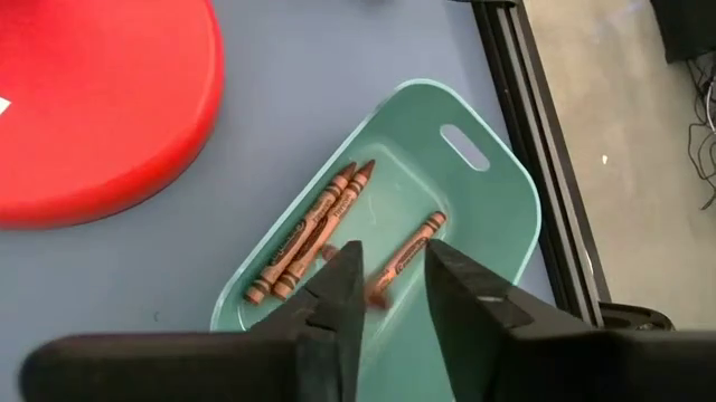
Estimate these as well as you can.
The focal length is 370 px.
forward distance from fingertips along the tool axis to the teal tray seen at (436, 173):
11.4cm.
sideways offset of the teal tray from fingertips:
Right 3.6cm.
